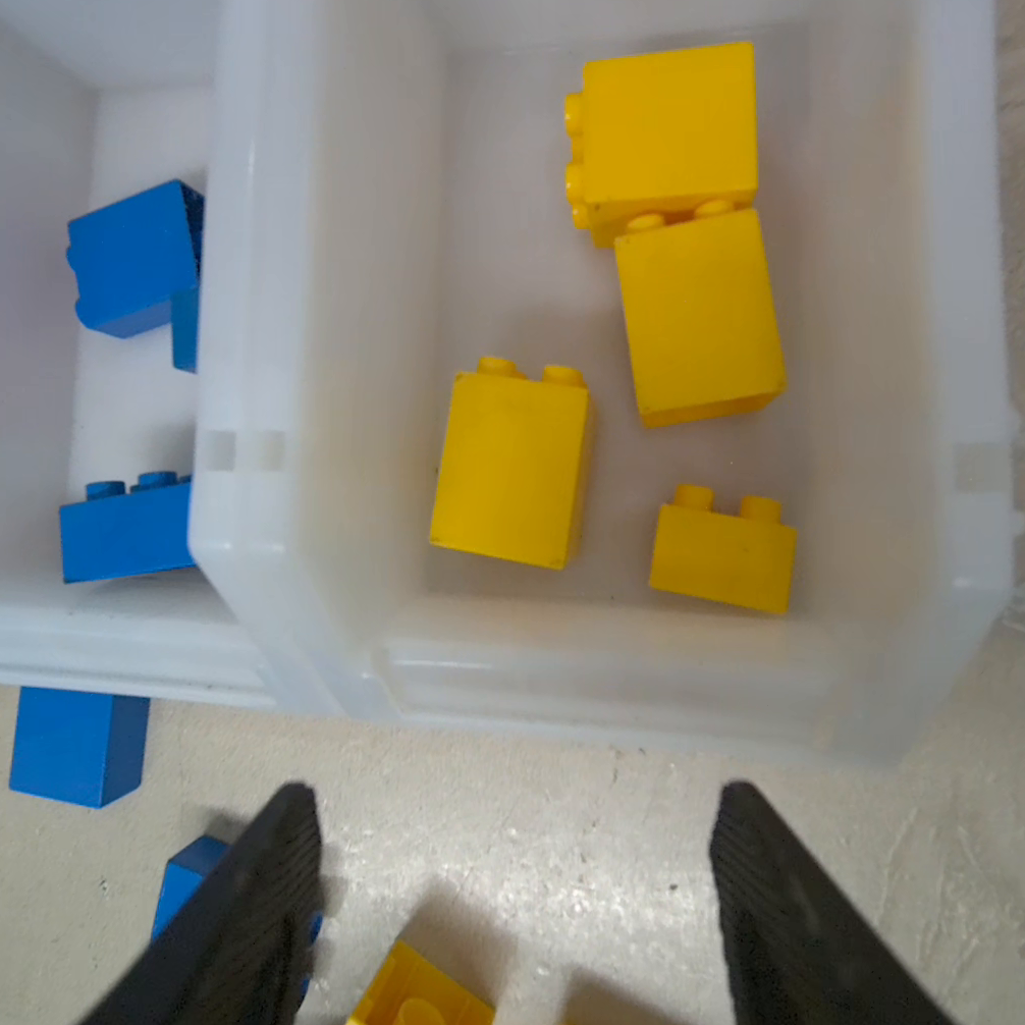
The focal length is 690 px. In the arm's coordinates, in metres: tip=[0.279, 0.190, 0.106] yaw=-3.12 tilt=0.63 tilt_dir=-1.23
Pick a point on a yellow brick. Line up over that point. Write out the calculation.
Yellow brick: at (417, 1013)
Spot straight below the gripper: (566, 726)
Error right in the image ≈ -0.042 m
Error up in the image ≈ -0.072 m
Image right, in the arm's axes = (cos(yaw), sin(yaw)) = (cos(-3.12), sin(-3.12)) = (-1.000, -0.022)
Image up, in the arm's axes = (-sin(yaw), cos(yaw)) = (0.022, -1.000)
Move = error right × image right + error up × image up = -0.042 × (-1.000, -0.022) + (-0.072) × (0.022, -1.000) = (0.040, 0.073) m
Goal = tip + move = (0.279, 0.190) + (0.040, 0.073) = (0.319, 0.263) m
Distance to move = √(0.040² + 0.073²) = 0.083 m
Already lined up (within 0.02 m)? 0.083 ≥ 0.02, so no
